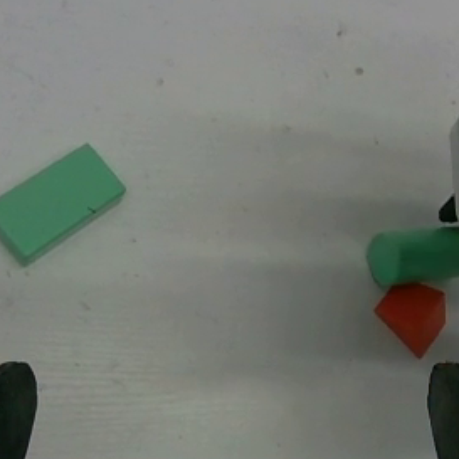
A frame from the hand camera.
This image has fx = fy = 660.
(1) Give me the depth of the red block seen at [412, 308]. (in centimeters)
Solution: 36.6 centimeters
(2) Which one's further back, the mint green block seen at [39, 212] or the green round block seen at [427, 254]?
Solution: the green round block
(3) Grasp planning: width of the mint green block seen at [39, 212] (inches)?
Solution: 1.2 inches
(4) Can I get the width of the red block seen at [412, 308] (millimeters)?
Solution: 37 millimeters
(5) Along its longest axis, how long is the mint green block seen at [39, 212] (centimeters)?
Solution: 6.0 centimeters
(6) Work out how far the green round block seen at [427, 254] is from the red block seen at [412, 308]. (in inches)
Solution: 1.3 inches
